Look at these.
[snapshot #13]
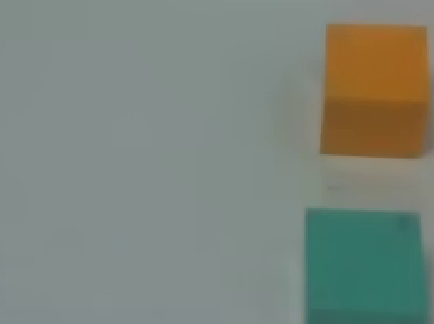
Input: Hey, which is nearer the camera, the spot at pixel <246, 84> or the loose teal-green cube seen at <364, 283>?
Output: loose teal-green cube seen at <364, 283>
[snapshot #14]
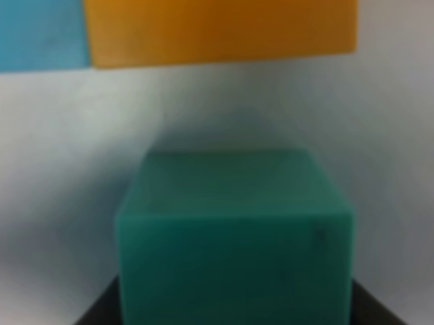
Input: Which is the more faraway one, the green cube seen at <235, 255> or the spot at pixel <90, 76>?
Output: spot at pixel <90, 76>
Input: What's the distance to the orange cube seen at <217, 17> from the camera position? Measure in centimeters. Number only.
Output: 7.5
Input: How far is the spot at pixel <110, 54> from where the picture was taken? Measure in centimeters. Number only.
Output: 7.5
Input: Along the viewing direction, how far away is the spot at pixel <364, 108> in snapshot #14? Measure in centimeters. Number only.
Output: 11.5
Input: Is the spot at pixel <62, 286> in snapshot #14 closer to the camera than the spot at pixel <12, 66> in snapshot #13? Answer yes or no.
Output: yes
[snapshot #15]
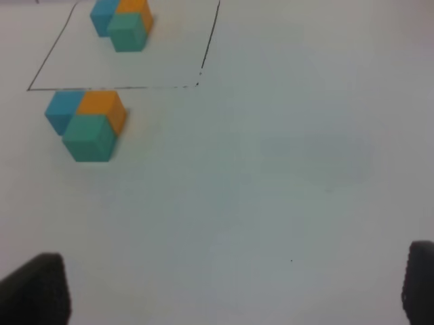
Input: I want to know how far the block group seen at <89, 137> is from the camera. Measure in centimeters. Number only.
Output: 45.7
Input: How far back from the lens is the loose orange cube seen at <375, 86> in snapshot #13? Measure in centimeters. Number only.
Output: 41.6
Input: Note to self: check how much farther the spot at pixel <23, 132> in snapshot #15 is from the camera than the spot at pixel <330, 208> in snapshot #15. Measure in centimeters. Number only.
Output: 12.4
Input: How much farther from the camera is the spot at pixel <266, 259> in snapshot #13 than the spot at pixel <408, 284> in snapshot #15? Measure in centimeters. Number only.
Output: 29.5
